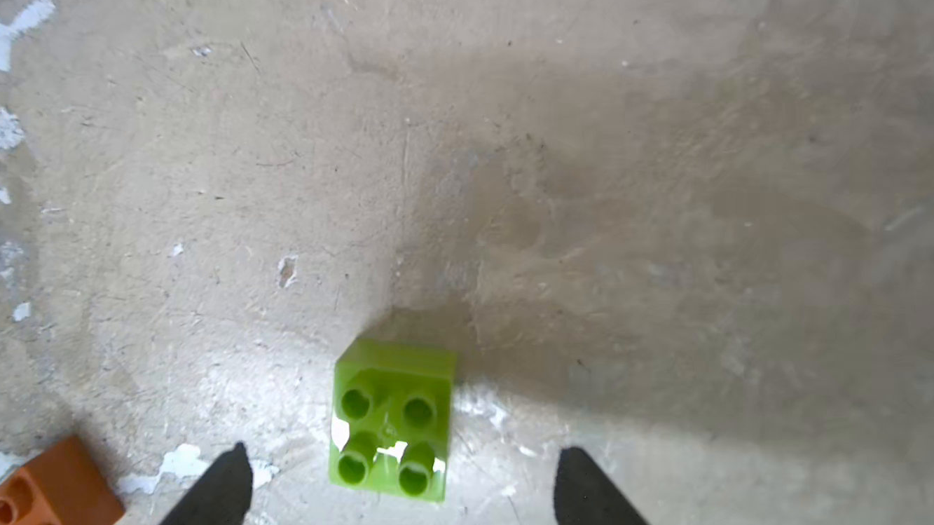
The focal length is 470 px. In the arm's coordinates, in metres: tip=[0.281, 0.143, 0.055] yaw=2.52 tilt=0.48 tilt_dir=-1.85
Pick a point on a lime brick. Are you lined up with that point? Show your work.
Lime brick: at (394, 380)
Spot straight below the gripper: (417, 421)
Offset right in the image ~ -0.006 m
Offset up in the image ~ 0.009 m
Image right, in the arm's axes = (cos(yaw), sin(yaw)) = (cos(2.52), sin(2.52)) = (-0.813, 0.582)
Image up, in the arm's axes = (-sin(yaw), cos(yaw)) = (-0.582, -0.813)
Move = offset right * image right + offset up * image up = -0.006 * (-0.813, 0.582) + 0.009 * (-0.582, -0.813) = (0.000, -0.011) m
Target = tip + move = (0.281, 0.143) + (0.000, -0.011) = (0.281, 0.132) m
Distance to move = sqrt(0.000**2 + (-0.011)**2) = 0.011 m
Lined up (within 0.02 m)? 0.011 < 0.02, so yes
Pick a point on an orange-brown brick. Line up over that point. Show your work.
Orange-brown brick: at (52, 509)
Spot straight below the gripper: (417, 421)
Offset right in the image ~ -0.115 m
Offset up in the image ~ -0.037 m
Image right, in the arm's axes = (cos(yaw), sin(yaw)) = (cos(2.52), sin(2.52)) = (-0.813, 0.582)
Image up, in the arm's axes = (-sin(yaw), cos(yaw)) = (-0.582, -0.813)
Move = offset right * image right + offset up * image up = -0.115 * (-0.813, 0.582) + (-0.037) * (-0.582, -0.813) = (0.115, -0.037) m
Target = tip + move = (0.281, 0.143) + (0.115, -0.037) = (0.396, 0.106) m
Distance to move = sqrt(0.115**2 + (-0.037)**2) = 0.121 m
Lined up before the move (within 0.02 m)? 0.121 >= 0.02, so no
